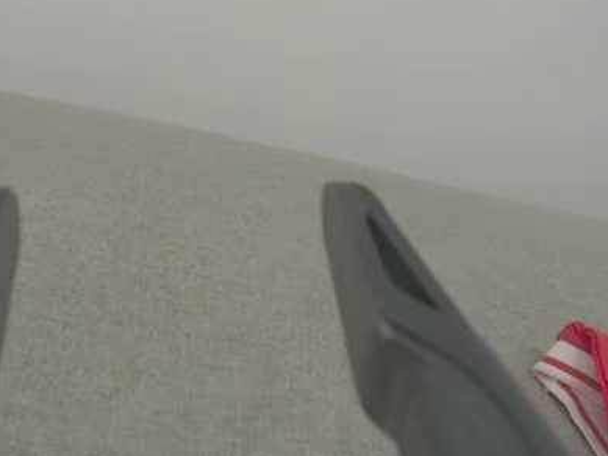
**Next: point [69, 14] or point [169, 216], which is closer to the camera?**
point [169, 216]

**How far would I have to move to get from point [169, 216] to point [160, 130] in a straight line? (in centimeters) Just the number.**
11.4

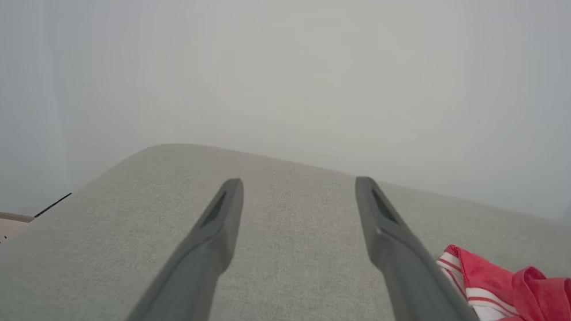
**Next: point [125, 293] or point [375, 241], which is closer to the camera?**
point [375, 241]

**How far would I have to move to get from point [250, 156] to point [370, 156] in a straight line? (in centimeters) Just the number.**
31.4

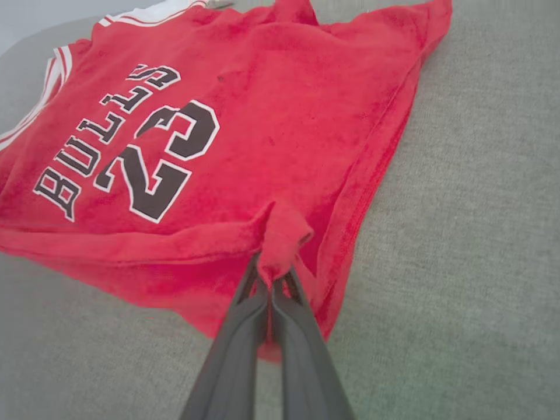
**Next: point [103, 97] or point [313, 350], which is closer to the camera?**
point [313, 350]

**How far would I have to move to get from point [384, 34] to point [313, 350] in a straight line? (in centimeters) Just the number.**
21.4

